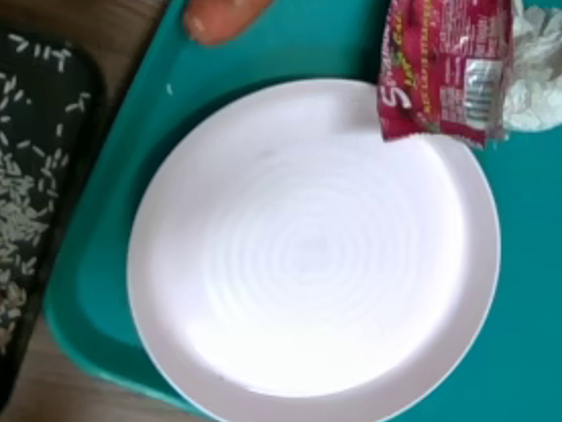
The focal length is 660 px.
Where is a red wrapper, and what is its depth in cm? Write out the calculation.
Location: (448, 39)
Opposite edges: (391, 2), (510, 2)
Size in pixels = 510 - 391 = 119 px
Actual size ~ 5.4 cm
Distance = focal length * actual size / size in pixels = 660 * 5.4 / 119 = 29.9 cm
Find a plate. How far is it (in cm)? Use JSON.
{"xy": [316, 239], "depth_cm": 33.6}
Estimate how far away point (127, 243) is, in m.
0.330
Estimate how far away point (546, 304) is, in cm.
36.8
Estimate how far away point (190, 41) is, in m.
0.318
